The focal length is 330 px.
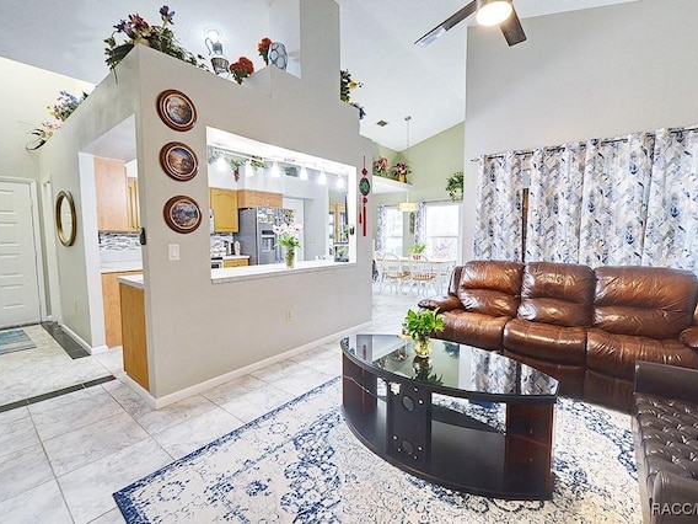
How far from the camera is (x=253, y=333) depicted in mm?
2991

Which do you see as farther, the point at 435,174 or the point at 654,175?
the point at 435,174

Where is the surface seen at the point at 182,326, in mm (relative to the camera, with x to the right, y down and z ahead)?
(-1249, 486, 2467)

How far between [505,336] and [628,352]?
0.77 m

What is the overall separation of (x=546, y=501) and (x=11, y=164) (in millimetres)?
6685

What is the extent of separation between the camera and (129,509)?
1.48 m

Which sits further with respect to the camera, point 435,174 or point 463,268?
point 435,174

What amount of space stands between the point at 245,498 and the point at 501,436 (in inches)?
54.7

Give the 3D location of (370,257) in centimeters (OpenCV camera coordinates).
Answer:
(29, -6, 434)

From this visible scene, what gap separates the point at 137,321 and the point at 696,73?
521 centimetres

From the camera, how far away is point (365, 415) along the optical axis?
211 centimetres

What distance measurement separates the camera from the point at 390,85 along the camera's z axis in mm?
5597

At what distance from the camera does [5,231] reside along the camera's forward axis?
447 centimetres

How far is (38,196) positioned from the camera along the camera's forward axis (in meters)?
4.69

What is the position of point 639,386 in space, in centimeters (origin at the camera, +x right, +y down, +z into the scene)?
(155, 67, 176)

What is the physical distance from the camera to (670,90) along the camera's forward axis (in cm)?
305

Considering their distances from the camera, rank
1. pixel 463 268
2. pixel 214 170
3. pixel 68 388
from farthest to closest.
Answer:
pixel 214 170 > pixel 463 268 > pixel 68 388

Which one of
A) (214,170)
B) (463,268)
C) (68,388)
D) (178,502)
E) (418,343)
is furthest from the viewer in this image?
(214,170)

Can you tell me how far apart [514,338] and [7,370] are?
458 cm

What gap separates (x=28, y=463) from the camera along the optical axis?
1.82 meters

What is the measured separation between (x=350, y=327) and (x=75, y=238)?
3.25 metres

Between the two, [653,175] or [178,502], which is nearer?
[178,502]

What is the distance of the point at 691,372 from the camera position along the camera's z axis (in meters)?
1.65
